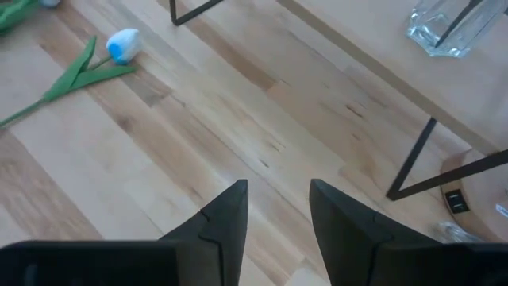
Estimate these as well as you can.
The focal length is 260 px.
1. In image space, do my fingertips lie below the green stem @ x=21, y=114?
yes
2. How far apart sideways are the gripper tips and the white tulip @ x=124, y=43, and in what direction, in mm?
left 182 mm
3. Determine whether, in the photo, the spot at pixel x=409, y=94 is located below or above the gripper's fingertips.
above
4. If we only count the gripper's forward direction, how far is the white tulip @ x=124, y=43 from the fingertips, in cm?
26.2 cm
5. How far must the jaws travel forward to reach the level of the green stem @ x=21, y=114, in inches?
7.8 in
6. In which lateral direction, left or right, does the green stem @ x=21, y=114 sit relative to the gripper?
left
